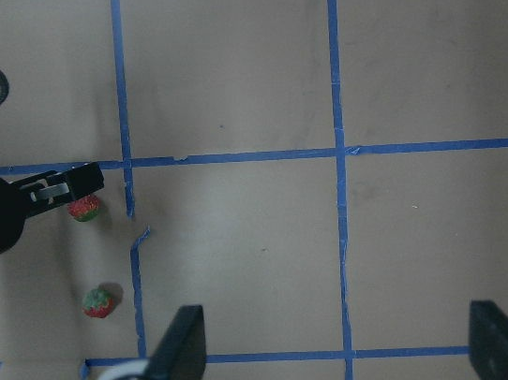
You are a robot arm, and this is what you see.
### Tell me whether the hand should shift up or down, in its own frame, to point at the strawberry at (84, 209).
Down.

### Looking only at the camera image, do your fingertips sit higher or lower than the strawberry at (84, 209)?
Lower.

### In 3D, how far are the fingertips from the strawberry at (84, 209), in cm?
About 41.4 centimeters.

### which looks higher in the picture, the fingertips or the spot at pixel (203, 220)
The spot at pixel (203, 220).

